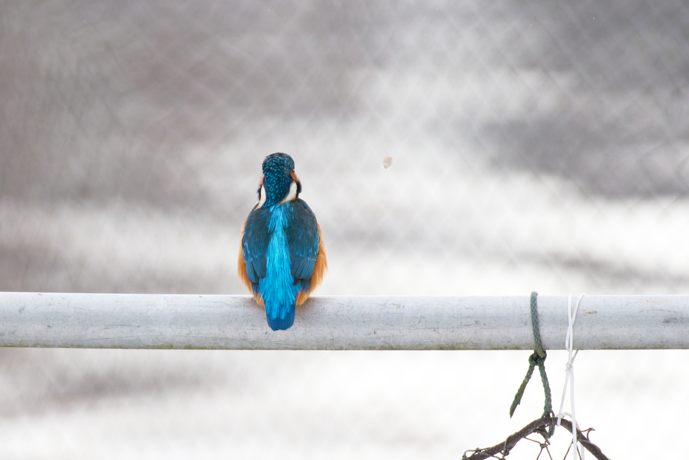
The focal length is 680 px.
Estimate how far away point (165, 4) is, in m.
0.748
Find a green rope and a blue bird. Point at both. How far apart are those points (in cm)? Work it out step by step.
Green rope: at (533, 363), depth ≈ 48.5 cm
Blue bird: at (281, 244), depth ≈ 51.1 cm
Offset across the image ≈ 20.2 cm
Depth offset = 51.1 - 48.5 = 2.6 cm
Distance = √(offset across the image² + depth offset²) = √(20.2² + 2.6²) = 20.4 cm
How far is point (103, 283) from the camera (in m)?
0.749
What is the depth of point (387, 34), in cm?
71.4
